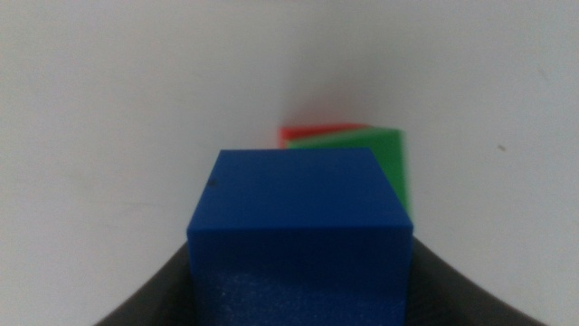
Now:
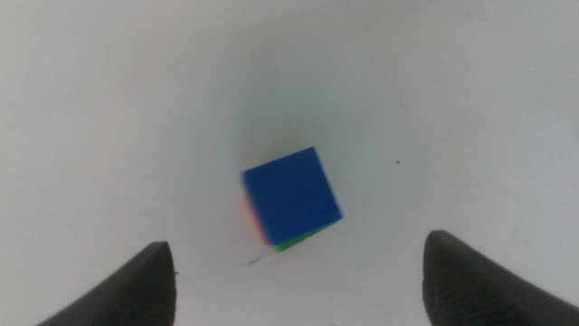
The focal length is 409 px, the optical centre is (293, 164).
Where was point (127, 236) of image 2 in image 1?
[82, 104]
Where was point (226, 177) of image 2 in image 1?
[243, 66]
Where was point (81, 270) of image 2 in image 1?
[11, 130]
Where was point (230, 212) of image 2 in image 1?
[234, 118]
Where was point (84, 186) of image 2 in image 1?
[36, 12]
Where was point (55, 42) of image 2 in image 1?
out of view
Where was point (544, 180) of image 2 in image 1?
out of view
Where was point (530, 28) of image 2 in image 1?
out of view
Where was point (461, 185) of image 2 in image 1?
[564, 184]
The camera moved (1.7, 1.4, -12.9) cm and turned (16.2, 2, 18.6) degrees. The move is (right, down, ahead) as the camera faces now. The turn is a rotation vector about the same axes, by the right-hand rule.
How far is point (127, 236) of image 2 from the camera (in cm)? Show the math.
In image 1: (82, 104)
Lens distortion: small
Corrected for the turn = (82, 104) rotated by (-16.2, -2, -18.6) degrees = (69, 295)
Disparity in y = 295 - 236 = 59 px
Pixels from centre = 295 - 164 = 131 px
Depth = (focal length × move down - pixels from centre × move ahead) / disparity = (409 × 1.4 - 131 × (-12.9)) / 59 = (572.6 - (-1689.9)) / 59 = 2262.5 / 59 = 38.3 cm
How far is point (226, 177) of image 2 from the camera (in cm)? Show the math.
In image 1: (243, 66)
Lens distortion: small
Corrected for the turn = (243, 66) rotated by (-16.2, -2, -18.6) degrees = (220, 204)
Disparity in y = 204 - 177 = 27 px
Pixels from centre = 204 - 164 = 40 px
Depth = (focal length × move down - pixels from centre × move ahead) / disparity = (409 × 1.4 - 40 × (-12.9)) / 27 = (572.6 - (-516)) / 27 = 1088.6 / 27 = 40.3 cm
